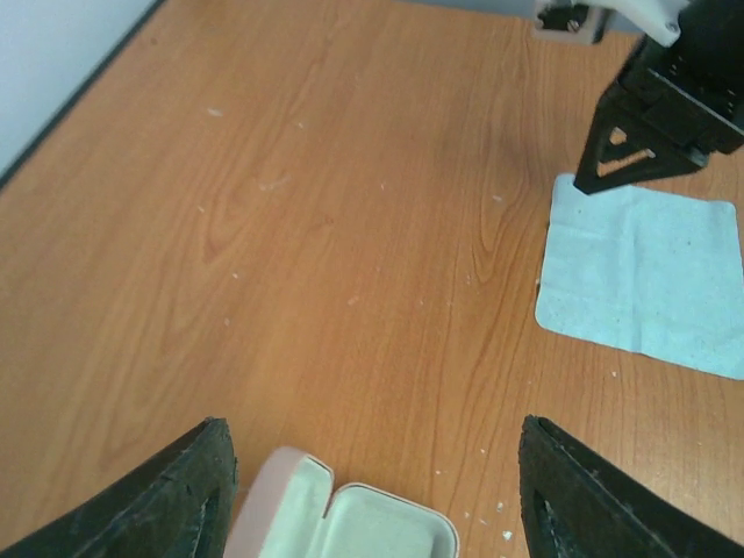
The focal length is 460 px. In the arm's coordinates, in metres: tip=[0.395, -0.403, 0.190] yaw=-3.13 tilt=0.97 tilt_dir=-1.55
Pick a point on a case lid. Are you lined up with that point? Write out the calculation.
Case lid: pixel (334, 529)
Going straight down, the gripper lands at: (377, 510)
Gap right in the picture ≈ -0.023 m
Gap up in the picture ≈ -0.010 m
Picture right, in the arm's axes = (cos(yaw), sin(yaw)) = (cos(-3.13), sin(-3.13)) = (-1.000, -0.012)
Picture up, in the arm's axes = (-sin(yaw), cos(yaw)) = (0.012, -1.000)
Move = gap right × picture right + gap up × picture up = -0.023 × (-1.000, -0.012) + (-0.010) × (0.012, -1.000) = (0.023, 0.010) m
New position = tip + move = (0.395, -0.403) + (0.023, 0.010) = (0.418, -0.393) m
Distance to move = √(0.023² + 0.010²) = 0.025 m
Lined up (within 0.02 m)? 0.025 ≥ 0.02, so no
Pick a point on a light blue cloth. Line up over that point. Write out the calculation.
Light blue cloth: pixel (642, 278)
Going straight down, the gripper lands at: (377, 510)
Gap right in the picture ≈ 0.186 m
Gap up in the picture ≈ 0.145 m
Picture right, in the arm's axes = (cos(yaw), sin(yaw)) = (cos(-3.13), sin(-3.13)) = (-1.000, -0.012)
Picture up, in the arm's axes = (-sin(yaw), cos(yaw)) = (0.012, -1.000)
Move = gap right × picture right + gap up × picture up = 0.186 × (-1.000, -0.012) + 0.145 × (0.012, -1.000) = (-0.184, -0.147) m
New position = tip + move = (0.395, -0.403) + (-0.184, -0.147) = (0.211, -0.550) m
Distance to move = √((-0.184)² + (-0.147)²) = 0.236 m
Lined up before moving (within 0.02 m)? 0.236 ≥ 0.02, so no
